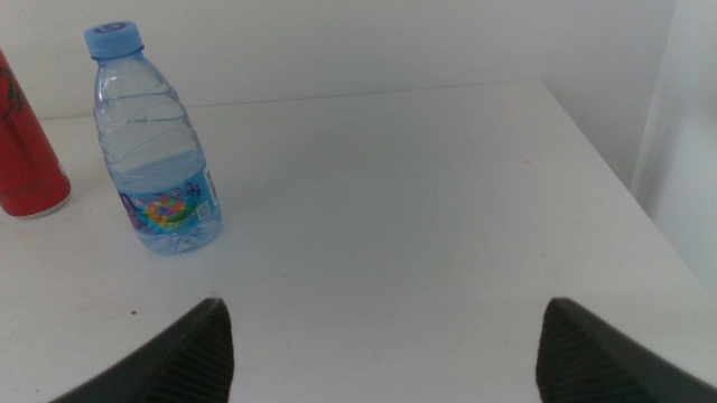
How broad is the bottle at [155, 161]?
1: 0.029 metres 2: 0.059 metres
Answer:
2
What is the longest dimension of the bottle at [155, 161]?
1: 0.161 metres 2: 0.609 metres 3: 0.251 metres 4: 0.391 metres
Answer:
1
